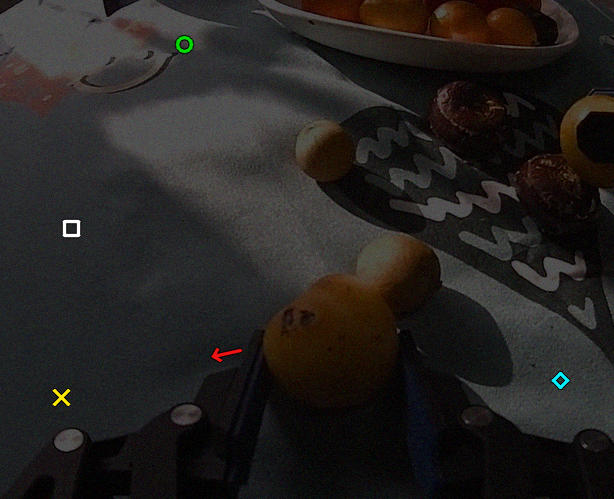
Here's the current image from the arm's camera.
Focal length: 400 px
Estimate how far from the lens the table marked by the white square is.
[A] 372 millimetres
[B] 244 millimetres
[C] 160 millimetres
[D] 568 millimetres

C

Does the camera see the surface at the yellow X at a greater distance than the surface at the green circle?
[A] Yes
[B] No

B

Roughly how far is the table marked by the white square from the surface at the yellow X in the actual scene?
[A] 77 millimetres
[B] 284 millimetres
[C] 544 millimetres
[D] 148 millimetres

A

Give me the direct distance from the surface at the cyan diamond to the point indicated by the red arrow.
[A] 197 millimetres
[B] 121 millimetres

B

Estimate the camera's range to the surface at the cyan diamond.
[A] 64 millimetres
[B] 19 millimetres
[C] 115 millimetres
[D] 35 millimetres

C

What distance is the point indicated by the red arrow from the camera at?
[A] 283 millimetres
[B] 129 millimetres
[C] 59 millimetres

B

